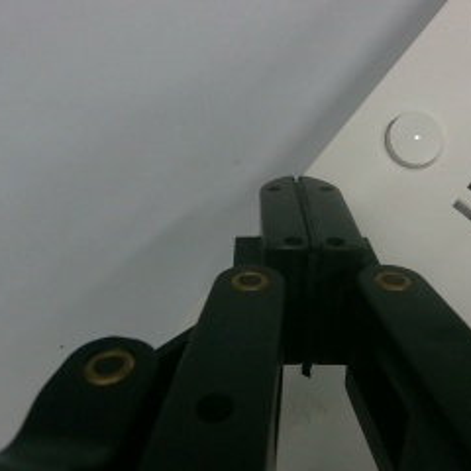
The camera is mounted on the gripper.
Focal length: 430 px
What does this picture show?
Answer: It shows a closed black robot gripper in front of plain pale surfaces, with a round white disc at the upper right.
width of the round switch button at (415,140)?
Answer: Roughly 0.015 m
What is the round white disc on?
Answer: The off-white surface
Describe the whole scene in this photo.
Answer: A black two-fingered gripper reaches up from the bottom of the view with its fingertips together. Behind it is a plain pale grey area on the left and a lighter, off-white surface on the right. A round white disc with a small bright spot sits on the lighter surface, and part of a grey object shows at the right edge.
Find the distance between the round switch button at (415,140) and the camera.
Answer: Roughly 0.112 m
